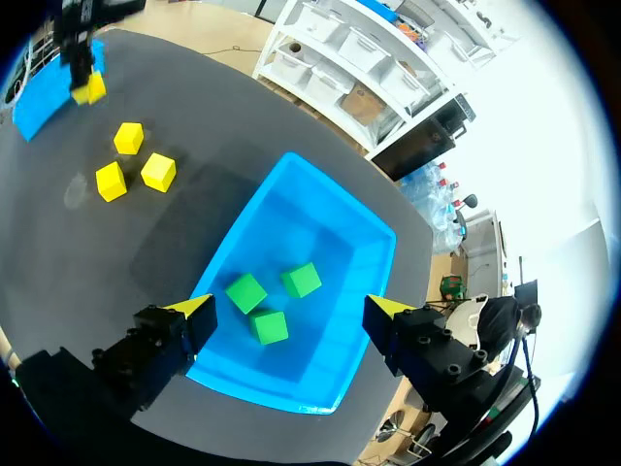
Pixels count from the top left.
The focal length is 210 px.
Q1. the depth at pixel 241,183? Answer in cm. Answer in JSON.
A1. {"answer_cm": 24.7}

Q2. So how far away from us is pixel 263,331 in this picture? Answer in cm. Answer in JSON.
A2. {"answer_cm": 17.2}

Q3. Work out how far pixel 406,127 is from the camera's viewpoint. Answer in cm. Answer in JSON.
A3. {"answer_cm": 109.6}

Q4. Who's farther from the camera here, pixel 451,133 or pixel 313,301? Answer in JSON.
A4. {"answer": "pixel 451,133"}

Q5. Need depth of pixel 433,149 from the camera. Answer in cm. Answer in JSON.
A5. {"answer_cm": 117.1}

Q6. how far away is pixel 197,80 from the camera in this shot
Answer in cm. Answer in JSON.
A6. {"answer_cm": 26.1}

